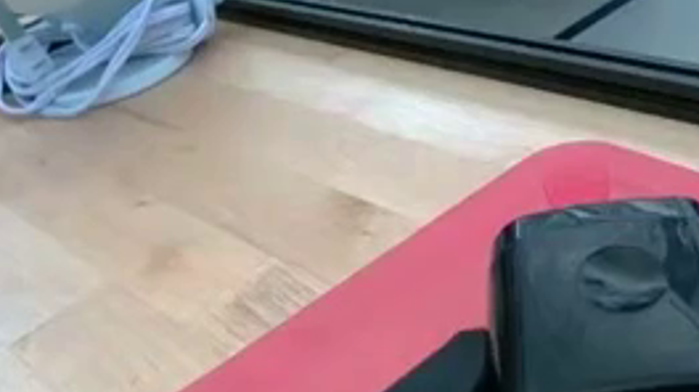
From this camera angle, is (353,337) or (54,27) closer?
(353,337)

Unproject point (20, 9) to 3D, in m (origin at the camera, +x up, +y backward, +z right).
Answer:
(0.110, -0.561, -0.188)

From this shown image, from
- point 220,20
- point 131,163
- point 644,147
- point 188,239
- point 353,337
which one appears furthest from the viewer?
point 220,20

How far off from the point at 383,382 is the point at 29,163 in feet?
1.079

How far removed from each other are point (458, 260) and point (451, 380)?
242mm

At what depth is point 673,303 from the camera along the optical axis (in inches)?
3.48

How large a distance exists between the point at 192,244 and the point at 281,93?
14.5cm

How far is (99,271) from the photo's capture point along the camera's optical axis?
0.409m

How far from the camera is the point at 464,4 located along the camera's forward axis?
9.681ft

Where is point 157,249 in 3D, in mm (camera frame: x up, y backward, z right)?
(-25, -410, -82)

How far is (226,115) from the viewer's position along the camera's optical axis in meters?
0.517

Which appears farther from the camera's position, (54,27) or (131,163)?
(54,27)

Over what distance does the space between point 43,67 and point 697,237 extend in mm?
554

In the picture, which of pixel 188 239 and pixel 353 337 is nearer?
pixel 353 337

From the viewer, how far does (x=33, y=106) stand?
596 millimetres

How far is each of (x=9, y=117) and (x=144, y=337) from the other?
314mm

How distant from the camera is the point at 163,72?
1.940 feet

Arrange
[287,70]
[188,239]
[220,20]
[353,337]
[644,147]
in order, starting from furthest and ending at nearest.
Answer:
1. [220,20]
2. [287,70]
3. [188,239]
4. [644,147]
5. [353,337]

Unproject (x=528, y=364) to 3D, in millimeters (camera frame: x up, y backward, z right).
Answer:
(-17, -86, 18)

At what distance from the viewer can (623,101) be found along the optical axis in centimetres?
38.8

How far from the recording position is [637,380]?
0.080 meters

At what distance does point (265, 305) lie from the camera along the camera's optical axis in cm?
34.6

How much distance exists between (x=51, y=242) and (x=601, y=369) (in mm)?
397
